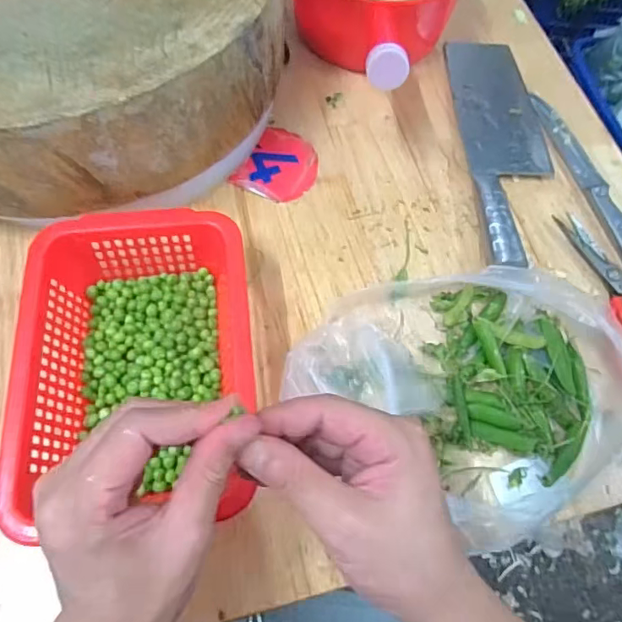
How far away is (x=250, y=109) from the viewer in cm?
46.5

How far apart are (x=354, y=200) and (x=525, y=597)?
0.95 metres

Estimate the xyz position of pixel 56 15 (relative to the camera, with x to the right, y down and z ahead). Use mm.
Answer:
(-203, -235, 396)

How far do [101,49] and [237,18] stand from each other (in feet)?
0.35

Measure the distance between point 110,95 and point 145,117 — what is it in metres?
0.03

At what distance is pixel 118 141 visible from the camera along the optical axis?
38.4 centimetres

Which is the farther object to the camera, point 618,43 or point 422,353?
point 618,43

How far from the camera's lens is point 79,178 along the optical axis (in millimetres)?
403

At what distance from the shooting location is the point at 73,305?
424mm

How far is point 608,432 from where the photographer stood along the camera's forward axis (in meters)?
0.43

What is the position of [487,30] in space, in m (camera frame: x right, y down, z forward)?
(0.222, -0.353, 0.631)

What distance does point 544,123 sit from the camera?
563mm

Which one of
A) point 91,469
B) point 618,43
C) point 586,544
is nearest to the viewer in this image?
point 91,469

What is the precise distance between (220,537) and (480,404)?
22.7 cm

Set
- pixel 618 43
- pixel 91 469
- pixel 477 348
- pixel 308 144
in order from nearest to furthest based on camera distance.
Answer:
pixel 91 469
pixel 477 348
pixel 308 144
pixel 618 43

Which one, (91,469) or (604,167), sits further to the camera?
(604,167)

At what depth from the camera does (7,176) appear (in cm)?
38.7

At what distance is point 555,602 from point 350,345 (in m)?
0.95

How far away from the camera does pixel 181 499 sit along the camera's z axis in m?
0.25

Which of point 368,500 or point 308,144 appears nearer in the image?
point 368,500

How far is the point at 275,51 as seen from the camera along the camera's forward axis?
1.524 feet

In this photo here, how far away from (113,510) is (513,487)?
311 mm

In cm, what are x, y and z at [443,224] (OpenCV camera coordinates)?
(13.2, -8.7, 51.3)
